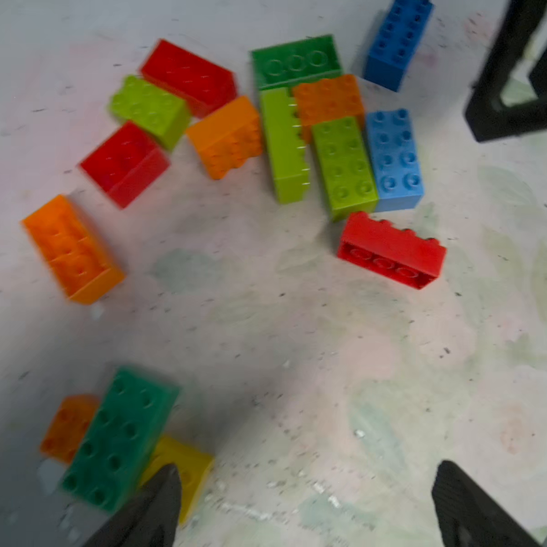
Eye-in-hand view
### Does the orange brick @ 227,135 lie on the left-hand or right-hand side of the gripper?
left

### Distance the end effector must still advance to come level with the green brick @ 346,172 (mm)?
157 mm

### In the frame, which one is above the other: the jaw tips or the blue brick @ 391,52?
the blue brick @ 391,52

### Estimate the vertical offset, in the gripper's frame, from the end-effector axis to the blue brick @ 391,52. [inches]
up: 5.3 in

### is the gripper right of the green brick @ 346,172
no

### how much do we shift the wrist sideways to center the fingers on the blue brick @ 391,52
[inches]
right: 2.5 in

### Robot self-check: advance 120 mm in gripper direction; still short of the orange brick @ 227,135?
yes

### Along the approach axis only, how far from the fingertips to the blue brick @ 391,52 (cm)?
21.6 cm

